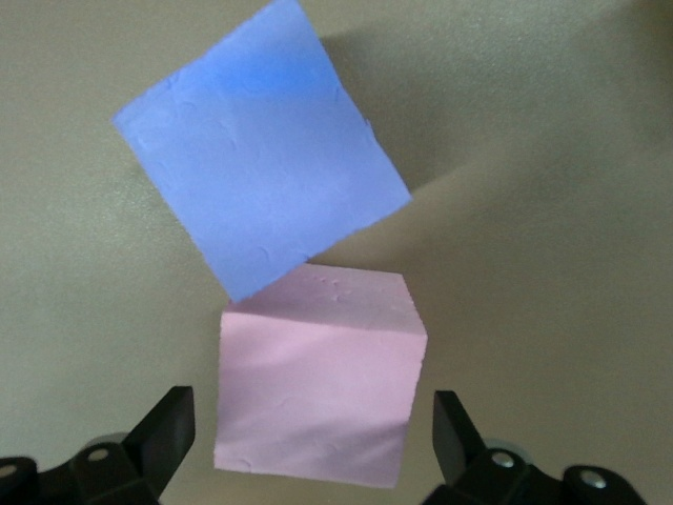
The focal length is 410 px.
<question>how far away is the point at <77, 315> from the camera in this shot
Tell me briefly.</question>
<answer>Around 7.4 inches.</answer>
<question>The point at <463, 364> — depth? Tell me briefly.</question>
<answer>Approximately 7.7 inches.</answer>
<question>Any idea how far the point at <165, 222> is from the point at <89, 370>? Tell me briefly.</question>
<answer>3.4 inches or so.</answer>
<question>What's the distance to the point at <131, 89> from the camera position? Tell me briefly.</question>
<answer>Roughly 6.3 inches.</answer>
